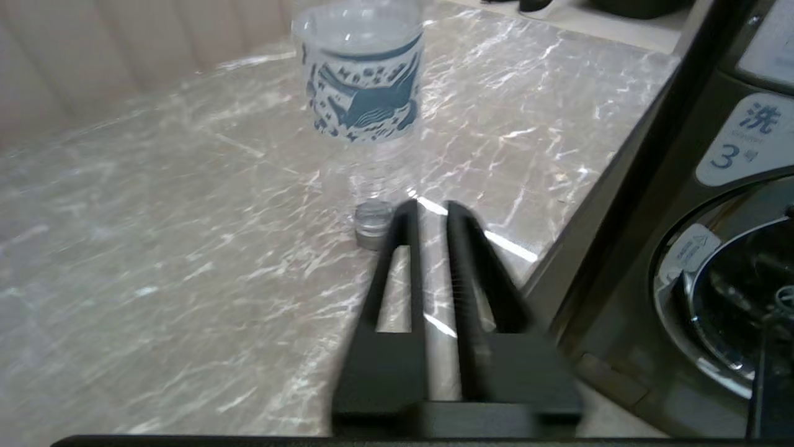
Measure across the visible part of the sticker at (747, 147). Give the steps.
Actual size ≈ 10.1 cm
Edges: (735, 106), (755, 174)
Size in the image = √((755 - 735)² + (174 - 106)²) = 71 px
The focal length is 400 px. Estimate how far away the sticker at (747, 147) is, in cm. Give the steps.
Distance from the camera = focal length · actual size / size in the image = 400 · 10.1 / 71 = 56.9 cm
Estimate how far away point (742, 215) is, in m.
0.597
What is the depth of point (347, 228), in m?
0.344
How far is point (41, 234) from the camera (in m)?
0.347
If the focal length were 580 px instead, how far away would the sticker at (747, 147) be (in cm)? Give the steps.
Distance from the camera = focal length · actual size / size in the image = 580 · 10.1 / 71 = 82.5 cm
